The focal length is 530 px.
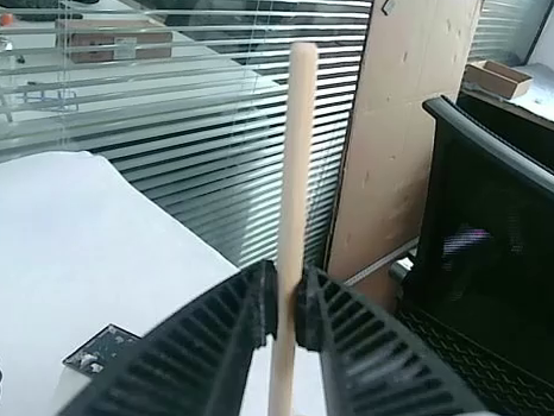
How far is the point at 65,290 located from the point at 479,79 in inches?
58.75

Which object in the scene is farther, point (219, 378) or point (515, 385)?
point (515, 385)

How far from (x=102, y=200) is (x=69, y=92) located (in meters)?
0.194

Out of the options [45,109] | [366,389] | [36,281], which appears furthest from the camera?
[45,109]

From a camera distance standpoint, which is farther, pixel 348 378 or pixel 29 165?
pixel 29 165

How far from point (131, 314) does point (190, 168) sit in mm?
481

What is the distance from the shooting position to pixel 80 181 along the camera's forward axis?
65.0 centimetres

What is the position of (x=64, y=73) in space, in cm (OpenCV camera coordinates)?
(-27.7, -17.7, 71.5)

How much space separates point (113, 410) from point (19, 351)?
1.314 feet

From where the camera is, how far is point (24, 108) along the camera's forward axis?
700mm

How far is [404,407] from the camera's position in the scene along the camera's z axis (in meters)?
0.086

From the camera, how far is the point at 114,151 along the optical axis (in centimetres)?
82.0

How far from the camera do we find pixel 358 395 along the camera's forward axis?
0.294 feet

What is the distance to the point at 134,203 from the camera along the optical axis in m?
0.635

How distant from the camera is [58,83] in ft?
2.351

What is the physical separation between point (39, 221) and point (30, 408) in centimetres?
22.9

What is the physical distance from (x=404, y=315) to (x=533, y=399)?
0.189 meters

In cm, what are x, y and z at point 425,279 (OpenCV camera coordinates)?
(21.3, 10.3, 76.3)

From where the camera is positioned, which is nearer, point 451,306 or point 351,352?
point 351,352

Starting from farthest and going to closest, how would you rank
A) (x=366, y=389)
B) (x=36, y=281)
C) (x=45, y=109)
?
(x=45, y=109)
(x=36, y=281)
(x=366, y=389)

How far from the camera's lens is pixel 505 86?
1602 mm

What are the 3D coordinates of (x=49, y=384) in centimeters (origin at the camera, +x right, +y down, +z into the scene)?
(-16.9, 13.2, 41.8)

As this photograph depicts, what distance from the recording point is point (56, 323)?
0.467m
